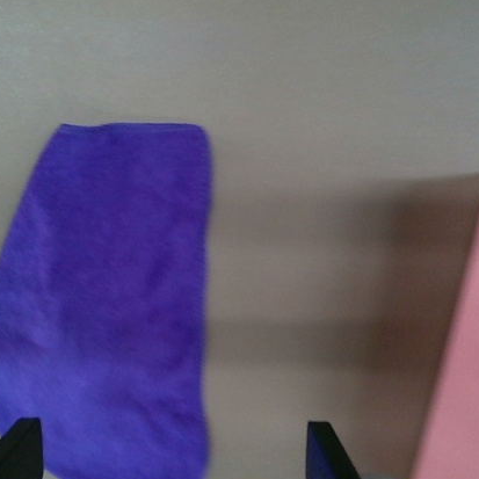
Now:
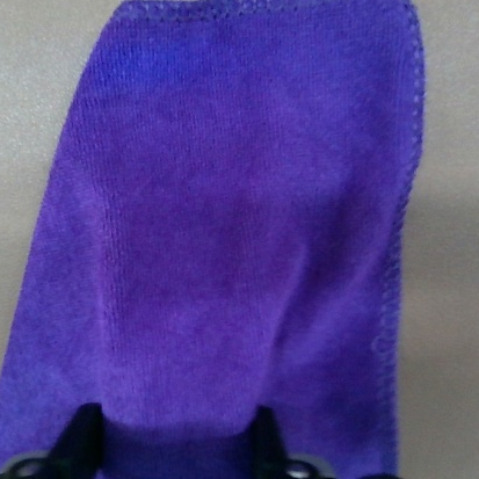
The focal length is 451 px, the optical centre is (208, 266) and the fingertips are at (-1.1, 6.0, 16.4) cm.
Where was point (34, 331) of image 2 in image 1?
[4, 273]
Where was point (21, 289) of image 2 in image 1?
[0, 250]
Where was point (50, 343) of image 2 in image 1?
[12, 281]
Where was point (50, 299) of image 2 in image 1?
[14, 259]
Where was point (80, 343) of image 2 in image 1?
[28, 284]
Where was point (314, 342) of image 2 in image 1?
[161, 295]
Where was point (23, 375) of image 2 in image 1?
out of view
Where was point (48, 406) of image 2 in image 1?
[9, 312]
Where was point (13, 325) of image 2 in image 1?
out of view
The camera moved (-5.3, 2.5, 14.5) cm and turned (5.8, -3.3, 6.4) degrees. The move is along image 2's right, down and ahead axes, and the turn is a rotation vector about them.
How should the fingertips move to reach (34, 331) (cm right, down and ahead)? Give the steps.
Same point in image 1: (4, 273)
Lens distortion: small
Without the rotation = (4, 273) rotated by (-5.8, 3.3, -6.4) degrees = (37, 339)
Disparity in y = 339 - 331 = 8 px, too small to triangulate
Depth by eye ≈ 14.7 cm
Right of the camera = (x - centre x) · depth / focal length = (34 - 208) · 14.7 / 451 = -5.7 cm
Down from the camera = (y - centre y) · depth / focal length = (331 - 266) · 14.7 / 451 = 2.1 cm
From the fingertips = (right, down, depth) - fingertips = (-5.7, 2.1, 14.7) - (-1.1, 6.0, 16.4) = (-4.6, -3.9, -1.7) cm
Between the fingers? no
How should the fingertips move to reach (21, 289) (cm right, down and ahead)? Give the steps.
Same point in image 1: (0, 250)
Lens distortion: small
Without the rotation = (0, 250) rotated by (-5.8, 3.3, -6.4) degrees = (32, 317)
Disparity in y = 317 - 289 = 28 px
Pixels from centre = 317 - 266 = 51 px
Depth = (focal length · move down - pixels from centre · move ahead) / disparity = (451 · 2.5 - 51 · 14.5) / 28 = (1127.5 - 739.5) / 28 = 388 / 28 = 13.9 cm
Right of the camera = (x - centre x) · depth / focal length = (21 - 208) · 13.9 / 451 = -5.8 cm
Down from the camera = (y - centre y) · depth / focal length = (289 - 266) · 13.9 / 451 = 0.7 cm
From the fingertips = (right, down, depth) - fingertips = (-5.8, 0.7, 13.9) - (-1.1, 6.0, 16.4) = (-4.7, -5.3, -2.5) cm
Between the fingers? no
